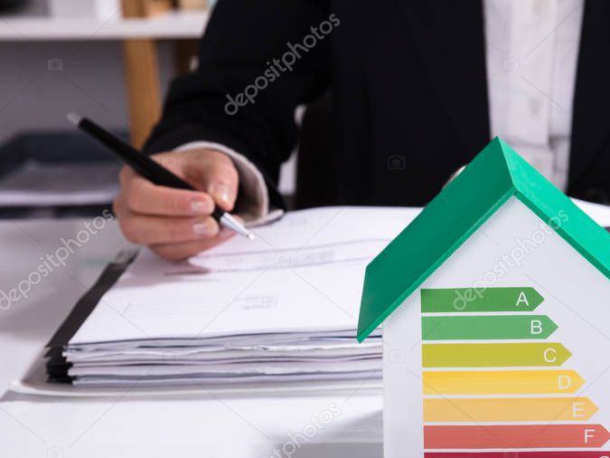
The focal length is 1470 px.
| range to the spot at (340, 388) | 77.5 cm |
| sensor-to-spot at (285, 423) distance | 73.7 cm |
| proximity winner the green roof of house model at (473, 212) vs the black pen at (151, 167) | The green roof of house model |
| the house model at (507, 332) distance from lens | 66.4 cm |
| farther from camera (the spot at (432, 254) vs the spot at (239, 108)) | The spot at (239, 108) |
